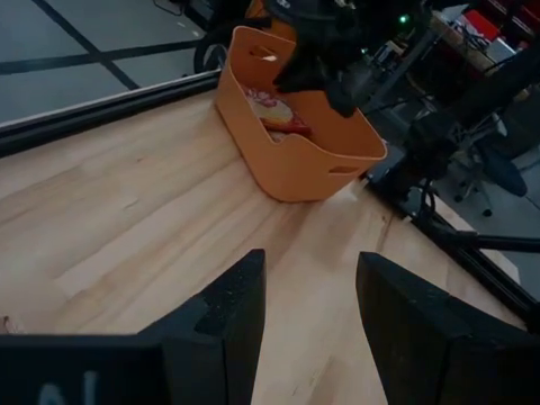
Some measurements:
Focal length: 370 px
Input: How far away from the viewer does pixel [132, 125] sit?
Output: In camera coordinates, pixel [132, 125] has a depth of 47.6cm.
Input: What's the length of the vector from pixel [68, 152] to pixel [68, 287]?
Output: The segment joining pixel [68, 152] and pixel [68, 287] has a length of 16.1cm.
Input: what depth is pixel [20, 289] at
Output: The camera sees pixel [20, 289] at a depth of 29.3cm.
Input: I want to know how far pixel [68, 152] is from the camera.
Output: From the viewpoint of this photo, pixel [68, 152] is 40.0cm away.
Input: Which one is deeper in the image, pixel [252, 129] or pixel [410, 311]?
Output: Between pixel [410, 311] and pixel [252, 129], the object deeper in the scene is pixel [252, 129].
